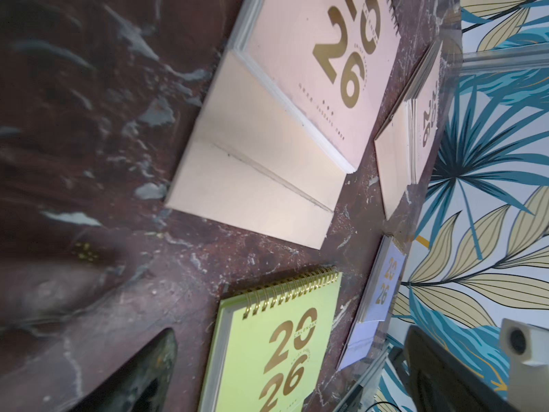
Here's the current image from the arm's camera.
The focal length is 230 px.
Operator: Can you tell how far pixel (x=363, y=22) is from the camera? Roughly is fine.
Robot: 17cm
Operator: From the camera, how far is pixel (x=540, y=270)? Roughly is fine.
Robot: 45cm
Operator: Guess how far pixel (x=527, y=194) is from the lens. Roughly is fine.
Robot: 48cm
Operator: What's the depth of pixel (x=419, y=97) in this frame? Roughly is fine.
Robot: 28cm
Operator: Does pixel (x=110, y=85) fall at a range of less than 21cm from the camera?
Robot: yes
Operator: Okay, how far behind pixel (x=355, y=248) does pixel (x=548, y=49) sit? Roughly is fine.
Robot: 16cm
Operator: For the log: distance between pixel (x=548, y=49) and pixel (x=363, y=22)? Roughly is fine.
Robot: 63cm
